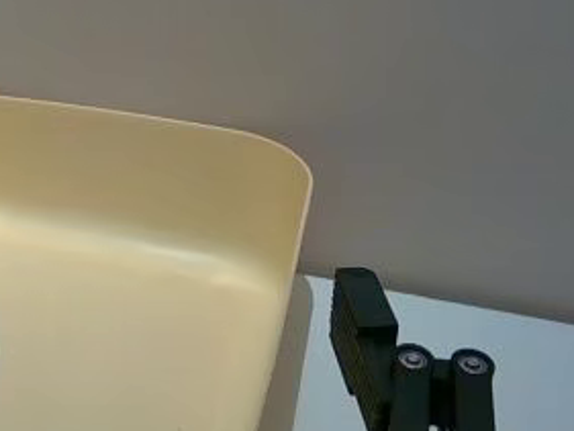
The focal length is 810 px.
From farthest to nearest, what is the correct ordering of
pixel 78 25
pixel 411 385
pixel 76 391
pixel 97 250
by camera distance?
pixel 97 250, pixel 78 25, pixel 76 391, pixel 411 385

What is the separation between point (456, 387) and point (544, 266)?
0.30 metres

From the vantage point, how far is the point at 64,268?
1.446ft

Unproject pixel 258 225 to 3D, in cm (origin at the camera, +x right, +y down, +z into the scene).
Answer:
(-1.6, 0.5, 44.1)

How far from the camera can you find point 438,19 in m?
0.38

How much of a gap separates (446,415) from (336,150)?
278mm

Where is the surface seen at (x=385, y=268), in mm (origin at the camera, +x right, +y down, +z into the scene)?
(52, 28, 463)

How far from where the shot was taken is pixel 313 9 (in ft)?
1.28

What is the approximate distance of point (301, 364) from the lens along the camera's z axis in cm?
40.2

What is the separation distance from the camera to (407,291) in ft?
1.53

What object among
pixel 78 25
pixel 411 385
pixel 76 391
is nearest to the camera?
pixel 411 385

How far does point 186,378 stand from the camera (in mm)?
385

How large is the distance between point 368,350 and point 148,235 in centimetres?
30.7

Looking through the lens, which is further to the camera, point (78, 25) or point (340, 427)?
point (78, 25)

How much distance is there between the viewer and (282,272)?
0.42 m

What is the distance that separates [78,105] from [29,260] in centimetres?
9.2

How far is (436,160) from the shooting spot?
0.42 meters

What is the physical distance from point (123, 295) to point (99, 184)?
0.07 m

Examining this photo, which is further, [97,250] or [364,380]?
[97,250]

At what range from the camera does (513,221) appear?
0.43 meters

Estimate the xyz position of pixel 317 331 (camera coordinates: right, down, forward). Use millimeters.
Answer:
(14, 58, 424)

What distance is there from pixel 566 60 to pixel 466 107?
4.8cm

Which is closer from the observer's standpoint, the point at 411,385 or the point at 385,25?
the point at 411,385
